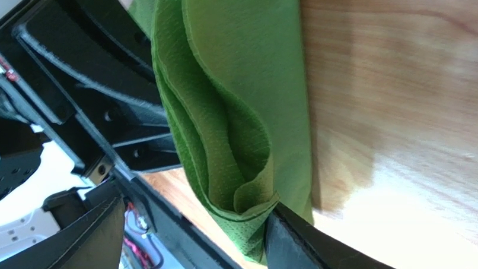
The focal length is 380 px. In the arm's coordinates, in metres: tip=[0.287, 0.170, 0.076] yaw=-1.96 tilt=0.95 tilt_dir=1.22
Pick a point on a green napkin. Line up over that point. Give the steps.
Green napkin: at (214, 5)
Where the gripper would land: (305, 132)
Gap right in the picture ≈ -0.025 m
Gap up in the picture ≈ 0.061 m
Picture right, in the arm's axes = (cos(yaw), sin(yaw)) = (cos(-1.96), sin(-1.96)) = (-0.379, -0.925)
Picture up, in the arm's axes = (-sin(yaw), cos(yaw)) = (0.925, -0.379)
Move = gap right × picture right + gap up × picture up = -0.025 × (-0.379, -0.925) + 0.061 × (0.925, -0.379) = (0.066, 0.000) m
Target = tip + move = (0.287, 0.170) + (0.066, 0.000) = (0.353, 0.170) m
Distance to move = √(0.066² + 0.000²) = 0.066 m
Lined up before the move (within 0.02 m)? 0.066 ≥ 0.02, so no
